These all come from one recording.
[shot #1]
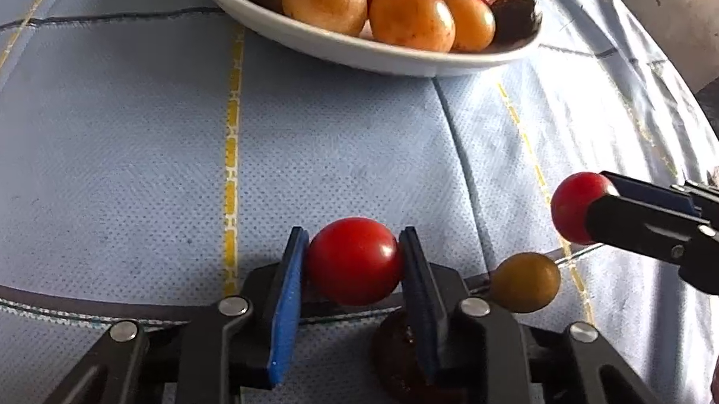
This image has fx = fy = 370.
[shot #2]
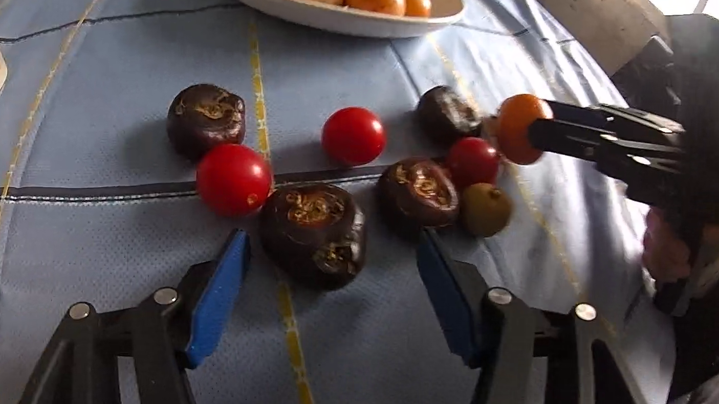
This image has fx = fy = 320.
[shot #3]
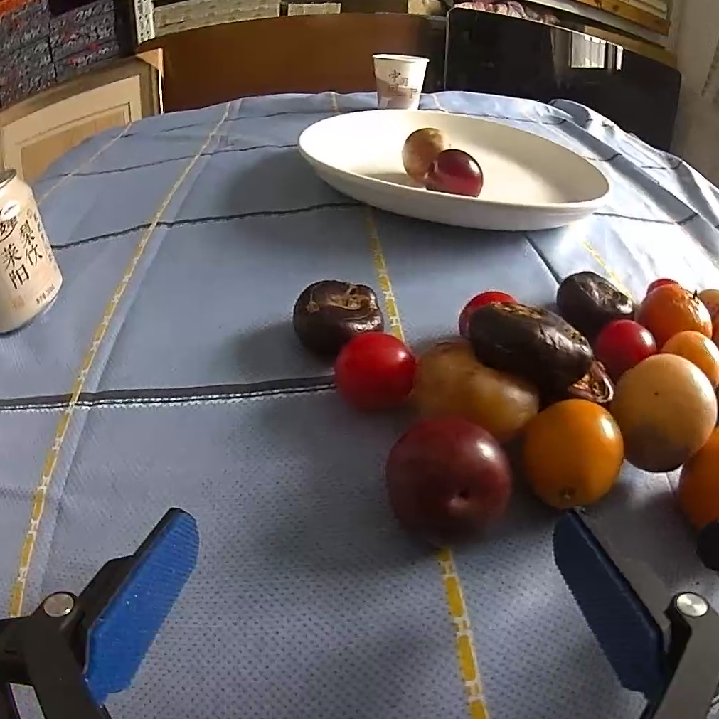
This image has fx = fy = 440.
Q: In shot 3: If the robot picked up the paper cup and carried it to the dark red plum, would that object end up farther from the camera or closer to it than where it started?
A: Closer.
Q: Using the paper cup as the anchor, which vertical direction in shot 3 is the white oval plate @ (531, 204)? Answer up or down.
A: Down.
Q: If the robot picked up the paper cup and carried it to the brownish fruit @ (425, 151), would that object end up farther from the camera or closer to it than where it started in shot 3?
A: Closer.
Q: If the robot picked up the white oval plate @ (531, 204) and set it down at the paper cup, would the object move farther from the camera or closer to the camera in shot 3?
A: Farther.
